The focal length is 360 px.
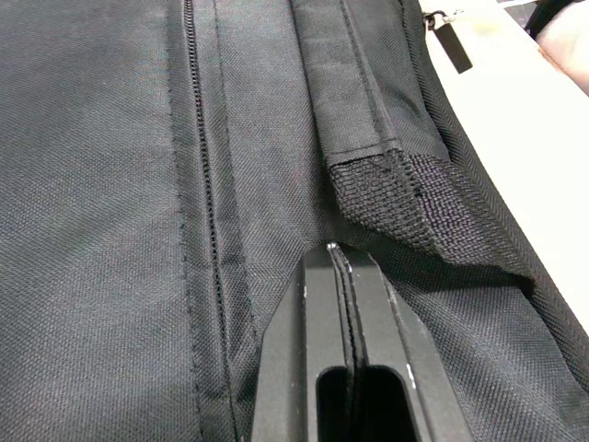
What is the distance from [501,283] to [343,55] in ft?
0.26

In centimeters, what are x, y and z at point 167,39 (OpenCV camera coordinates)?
(-4.6, -6.3, 12.7)

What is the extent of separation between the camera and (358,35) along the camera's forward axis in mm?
114

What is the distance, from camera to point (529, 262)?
98 mm

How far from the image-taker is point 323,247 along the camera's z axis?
8.3 centimetres

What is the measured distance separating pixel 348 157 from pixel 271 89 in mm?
42

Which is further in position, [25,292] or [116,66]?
[116,66]

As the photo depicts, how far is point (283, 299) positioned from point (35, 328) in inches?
2.26

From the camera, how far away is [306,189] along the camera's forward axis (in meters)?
0.11

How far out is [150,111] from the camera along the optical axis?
0.11 meters

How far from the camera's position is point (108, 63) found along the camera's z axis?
0.400ft

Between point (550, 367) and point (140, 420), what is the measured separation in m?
0.09

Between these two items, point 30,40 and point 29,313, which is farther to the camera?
point 30,40

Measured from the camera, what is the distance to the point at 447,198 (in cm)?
9.0

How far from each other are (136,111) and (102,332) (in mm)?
67

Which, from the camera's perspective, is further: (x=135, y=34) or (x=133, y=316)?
(x=135, y=34)

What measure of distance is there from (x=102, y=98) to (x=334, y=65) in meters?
0.07

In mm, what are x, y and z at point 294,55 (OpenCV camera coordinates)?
(-1, -57, 126)

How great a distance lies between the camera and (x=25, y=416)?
7.0cm

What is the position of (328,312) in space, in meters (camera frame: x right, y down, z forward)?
(0.006, 0.017, 0.067)

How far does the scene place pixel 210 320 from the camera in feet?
0.28
